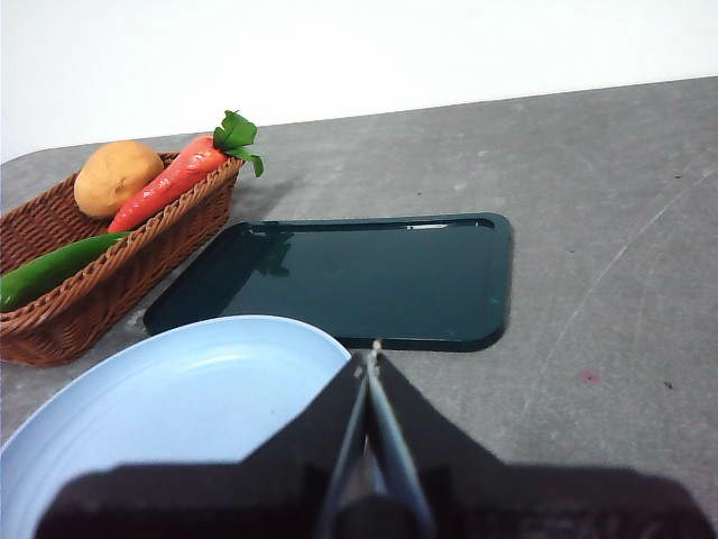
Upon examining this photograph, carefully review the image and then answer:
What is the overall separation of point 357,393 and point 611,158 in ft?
1.499

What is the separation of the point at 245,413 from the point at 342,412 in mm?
205

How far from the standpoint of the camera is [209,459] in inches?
10.25

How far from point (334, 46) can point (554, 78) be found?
0.301m

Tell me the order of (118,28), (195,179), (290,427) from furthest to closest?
(118,28), (195,179), (290,427)

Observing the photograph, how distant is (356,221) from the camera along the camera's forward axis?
1.493 feet

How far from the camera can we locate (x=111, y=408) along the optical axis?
294mm

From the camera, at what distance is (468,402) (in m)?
0.269

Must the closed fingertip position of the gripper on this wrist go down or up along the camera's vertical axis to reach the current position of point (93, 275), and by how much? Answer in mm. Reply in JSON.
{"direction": "up", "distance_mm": 24}

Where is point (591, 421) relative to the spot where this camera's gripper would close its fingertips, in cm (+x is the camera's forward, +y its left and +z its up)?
(12.3, -10.7, -4.5)

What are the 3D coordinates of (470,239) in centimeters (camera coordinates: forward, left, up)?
(39.6, -8.0, 2.2)

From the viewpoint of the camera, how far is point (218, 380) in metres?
0.307

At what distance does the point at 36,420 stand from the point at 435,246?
0.920 ft

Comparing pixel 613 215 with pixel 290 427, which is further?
pixel 613 215

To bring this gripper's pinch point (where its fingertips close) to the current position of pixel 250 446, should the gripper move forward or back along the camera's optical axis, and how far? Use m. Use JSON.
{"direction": "forward", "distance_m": 0.141}

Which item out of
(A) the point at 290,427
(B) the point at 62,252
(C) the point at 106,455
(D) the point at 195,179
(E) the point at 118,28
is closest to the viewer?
(A) the point at 290,427

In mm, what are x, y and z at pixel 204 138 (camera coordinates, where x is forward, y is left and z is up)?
(490, 158, 125)

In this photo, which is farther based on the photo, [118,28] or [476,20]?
[118,28]

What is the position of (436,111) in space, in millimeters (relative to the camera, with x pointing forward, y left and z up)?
(703, -96, 217)

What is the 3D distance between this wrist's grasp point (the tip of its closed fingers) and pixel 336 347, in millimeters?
158

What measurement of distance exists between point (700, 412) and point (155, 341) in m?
0.298

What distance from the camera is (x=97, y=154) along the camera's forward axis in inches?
19.43

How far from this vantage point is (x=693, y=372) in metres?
0.259

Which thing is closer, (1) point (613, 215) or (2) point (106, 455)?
(2) point (106, 455)

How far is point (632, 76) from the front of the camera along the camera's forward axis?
643 mm

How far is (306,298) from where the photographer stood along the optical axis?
0.370 meters

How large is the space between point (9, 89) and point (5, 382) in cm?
73.3
